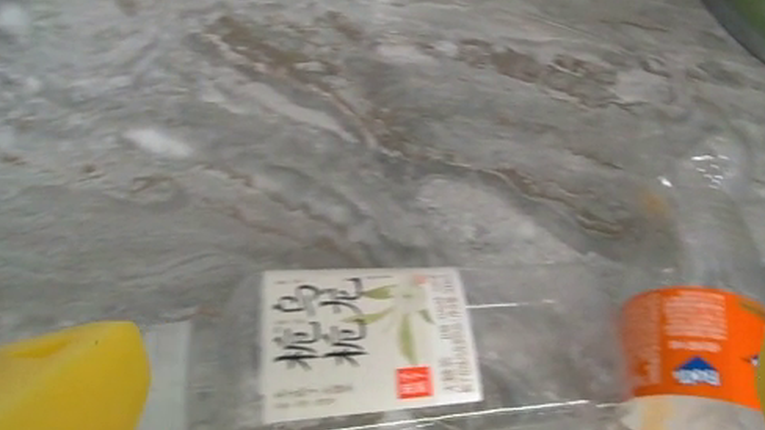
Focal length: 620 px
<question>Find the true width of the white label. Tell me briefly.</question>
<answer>5.5 cm wide.</answer>
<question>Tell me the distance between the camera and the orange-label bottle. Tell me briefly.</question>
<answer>Somewhere near 25.7 cm.</answer>
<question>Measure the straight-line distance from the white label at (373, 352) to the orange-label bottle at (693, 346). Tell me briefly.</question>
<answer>Best guess: 13.4 cm.</answer>
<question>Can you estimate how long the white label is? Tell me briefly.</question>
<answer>Roughly 8.1 cm.</answer>
